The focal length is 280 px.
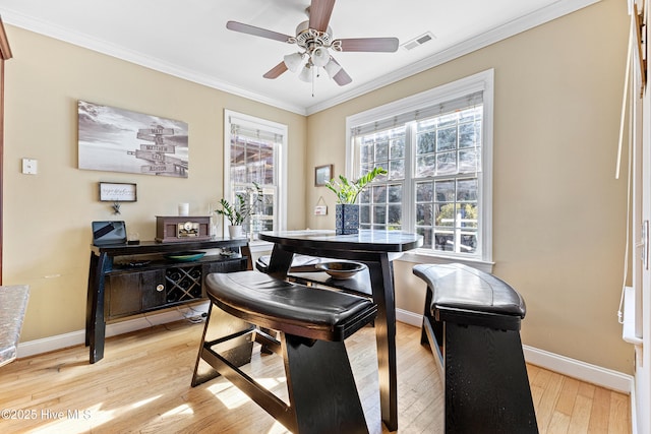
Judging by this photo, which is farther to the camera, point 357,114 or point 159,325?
point 357,114

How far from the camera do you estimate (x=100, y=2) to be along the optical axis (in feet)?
6.61

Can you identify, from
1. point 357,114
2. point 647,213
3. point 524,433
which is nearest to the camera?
point 647,213

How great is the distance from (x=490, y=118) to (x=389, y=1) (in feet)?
3.96

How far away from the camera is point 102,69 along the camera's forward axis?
2498 millimetres

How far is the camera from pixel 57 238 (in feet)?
7.58

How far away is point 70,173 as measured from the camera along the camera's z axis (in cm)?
236

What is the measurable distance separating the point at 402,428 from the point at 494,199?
1801 mm

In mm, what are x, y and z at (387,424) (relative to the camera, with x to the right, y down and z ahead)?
(322, 1087, 1492)

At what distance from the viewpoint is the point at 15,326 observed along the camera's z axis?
63 centimetres

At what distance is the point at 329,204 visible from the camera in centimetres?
380

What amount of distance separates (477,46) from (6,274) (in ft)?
13.5

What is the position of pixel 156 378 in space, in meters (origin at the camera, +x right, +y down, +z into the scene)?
(-1.13, 1.08, 1.91)

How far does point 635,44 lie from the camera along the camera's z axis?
112 centimetres

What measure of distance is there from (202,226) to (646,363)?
9.76 ft

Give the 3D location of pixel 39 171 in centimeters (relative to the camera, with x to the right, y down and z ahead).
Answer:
(-224, -36, 223)

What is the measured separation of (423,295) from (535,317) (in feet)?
2.92

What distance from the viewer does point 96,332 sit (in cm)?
210

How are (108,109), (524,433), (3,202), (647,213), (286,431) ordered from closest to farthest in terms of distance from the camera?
1. (647,213)
2. (524,433)
3. (286,431)
4. (3,202)
5. (108,109)

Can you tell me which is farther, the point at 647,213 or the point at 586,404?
the point at 586,404

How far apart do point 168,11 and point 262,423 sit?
2.81m

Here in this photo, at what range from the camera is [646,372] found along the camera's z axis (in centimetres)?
101

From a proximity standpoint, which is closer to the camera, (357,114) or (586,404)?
(586,404)
